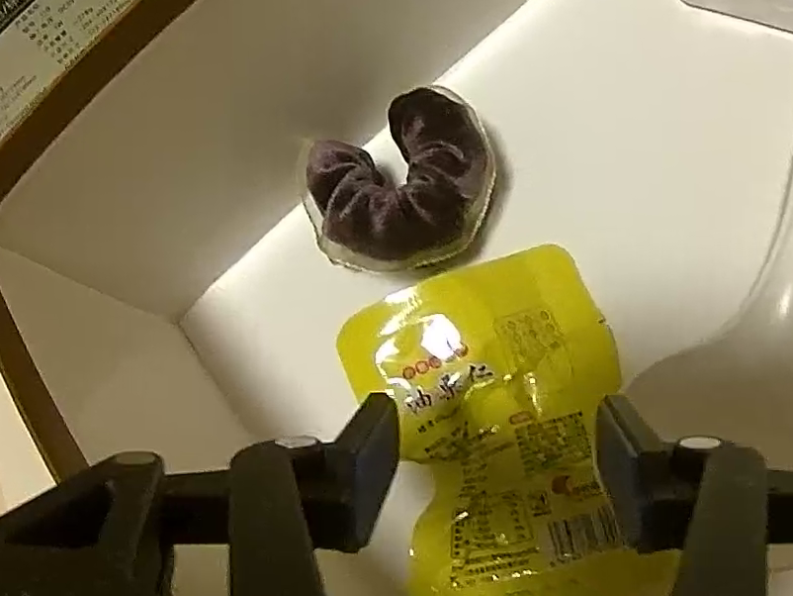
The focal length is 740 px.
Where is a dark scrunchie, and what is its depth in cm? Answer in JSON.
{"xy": [372, 224], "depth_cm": 21.1}
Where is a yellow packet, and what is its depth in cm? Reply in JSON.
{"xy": [498, 367], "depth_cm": 21.2}
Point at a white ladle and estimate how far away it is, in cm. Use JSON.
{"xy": [750, 389], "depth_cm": 19.9}
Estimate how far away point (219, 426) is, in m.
0.214
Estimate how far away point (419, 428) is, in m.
0.208
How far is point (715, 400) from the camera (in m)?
0.199
